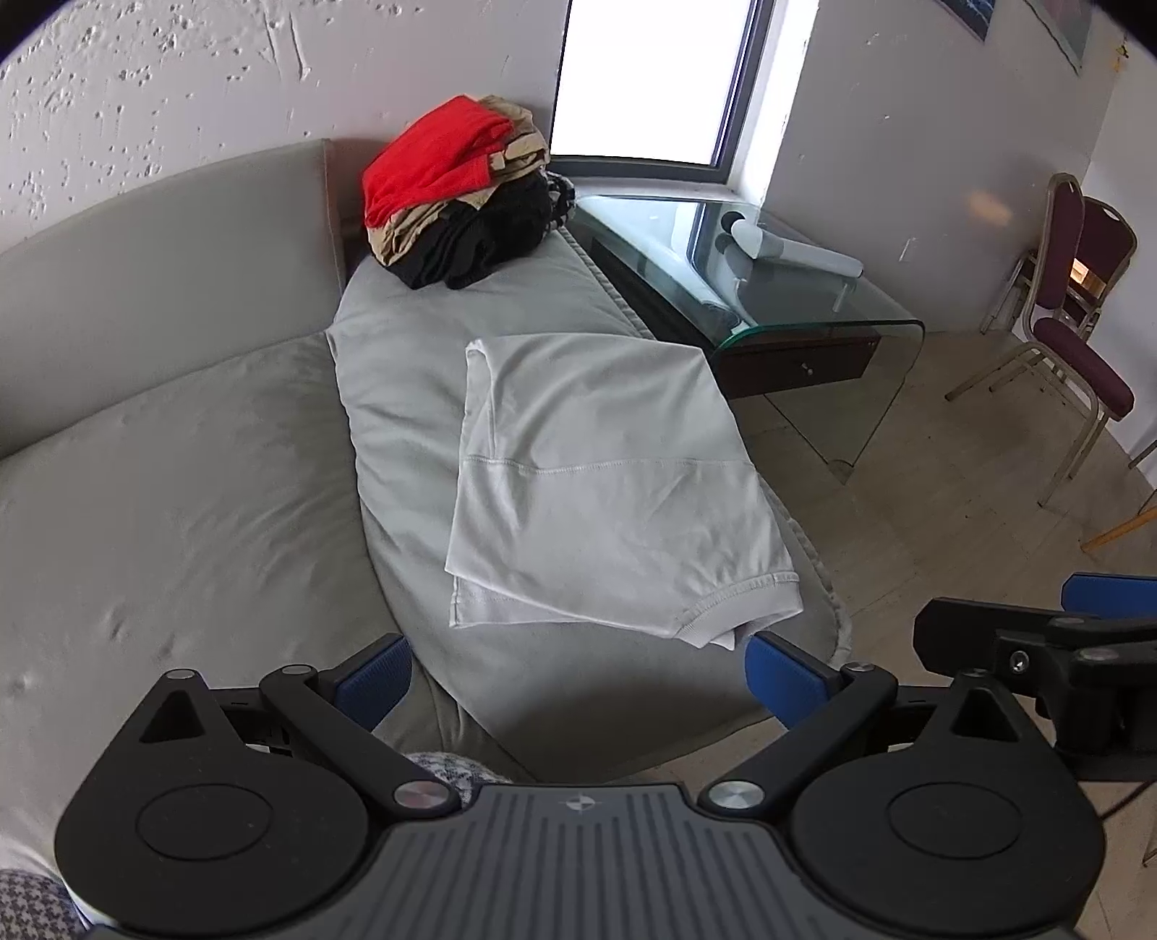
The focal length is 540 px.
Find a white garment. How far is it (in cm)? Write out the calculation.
Location: (612, 500)
Opposite edges: (459, 475), (765, 500)
Apparent size = √((765 − 459)² + (500 − 475)²) = 307 px
Physical size ≈ 22.1 cm
Distance = focal length × physical size / apparent size = 540 × 22.1 / 307 = 38.9 cm
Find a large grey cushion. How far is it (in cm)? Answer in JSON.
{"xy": [194, 269], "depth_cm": 48.7}
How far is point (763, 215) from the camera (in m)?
0.963
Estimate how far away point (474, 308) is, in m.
0.510
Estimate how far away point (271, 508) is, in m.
0.414
